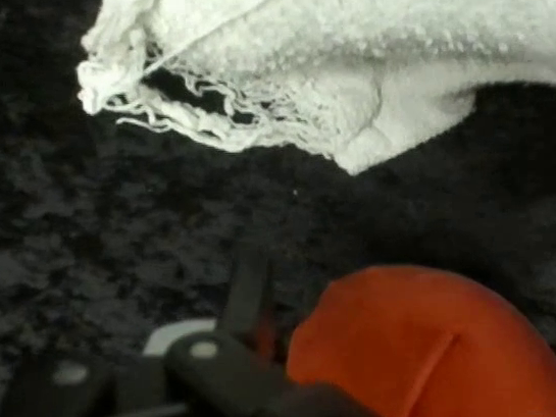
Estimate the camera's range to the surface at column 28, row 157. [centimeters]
23.1 centimeters

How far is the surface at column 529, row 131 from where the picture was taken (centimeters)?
20.1 centimeters

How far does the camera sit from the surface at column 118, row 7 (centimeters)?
17.3 centimeters

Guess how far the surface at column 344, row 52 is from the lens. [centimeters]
17.6 centimeters

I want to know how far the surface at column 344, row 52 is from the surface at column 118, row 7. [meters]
0.053 meters

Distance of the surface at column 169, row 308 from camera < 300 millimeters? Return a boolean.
true

